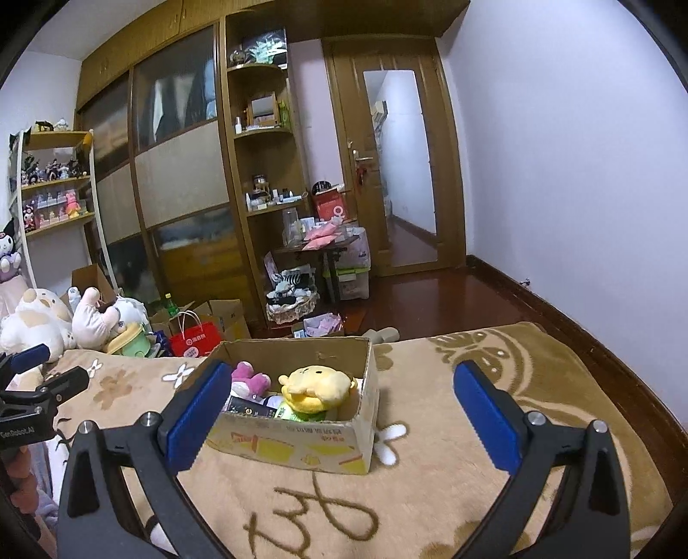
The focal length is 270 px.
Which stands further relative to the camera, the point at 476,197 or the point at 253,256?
the point at 476,197

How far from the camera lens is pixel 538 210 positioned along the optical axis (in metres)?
1.094

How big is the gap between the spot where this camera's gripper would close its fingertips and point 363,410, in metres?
0.153

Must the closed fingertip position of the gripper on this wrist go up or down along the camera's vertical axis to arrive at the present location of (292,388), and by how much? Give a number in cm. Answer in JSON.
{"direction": "down", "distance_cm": 6.7}

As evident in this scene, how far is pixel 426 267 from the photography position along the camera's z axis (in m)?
2.107

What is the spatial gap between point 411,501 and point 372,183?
190.9 centimetres

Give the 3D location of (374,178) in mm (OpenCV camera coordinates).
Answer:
(235, -788, 1828)

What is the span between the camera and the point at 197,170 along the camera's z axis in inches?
47.38

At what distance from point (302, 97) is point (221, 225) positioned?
1.125 m

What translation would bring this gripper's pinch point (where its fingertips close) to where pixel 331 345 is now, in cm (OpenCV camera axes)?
(-1.6, 4.5, 23.0)

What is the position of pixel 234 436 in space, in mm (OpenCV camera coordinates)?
(-134, 186, 270)

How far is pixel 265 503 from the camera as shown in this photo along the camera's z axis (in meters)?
0.226

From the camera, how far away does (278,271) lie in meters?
1.639

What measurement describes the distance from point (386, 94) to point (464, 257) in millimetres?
1457

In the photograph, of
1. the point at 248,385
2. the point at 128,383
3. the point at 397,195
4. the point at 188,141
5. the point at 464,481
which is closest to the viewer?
the point at 464,481

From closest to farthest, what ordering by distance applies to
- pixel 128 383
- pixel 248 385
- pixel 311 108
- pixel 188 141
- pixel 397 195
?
pixel 248 385, pixel 128 383, pixel 188 141, pixel 311 108, pixel 397 195

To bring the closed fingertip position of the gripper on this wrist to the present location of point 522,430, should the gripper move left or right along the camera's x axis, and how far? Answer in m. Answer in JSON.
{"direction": "right", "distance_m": 0.053}

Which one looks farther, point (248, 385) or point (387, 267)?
point (387, 267)

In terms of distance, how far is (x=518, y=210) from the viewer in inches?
50.40

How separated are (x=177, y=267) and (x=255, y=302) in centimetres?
60.2

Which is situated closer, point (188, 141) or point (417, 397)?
point (417, 397)

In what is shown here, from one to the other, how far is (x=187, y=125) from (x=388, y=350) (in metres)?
1.558

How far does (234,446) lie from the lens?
0.283 meters

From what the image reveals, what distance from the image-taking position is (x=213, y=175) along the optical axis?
4.003 feet

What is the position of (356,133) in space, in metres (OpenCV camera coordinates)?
(0.099, -1.111, 1.705)

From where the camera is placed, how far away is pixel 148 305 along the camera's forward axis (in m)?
1.553

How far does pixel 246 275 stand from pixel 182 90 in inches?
49.17
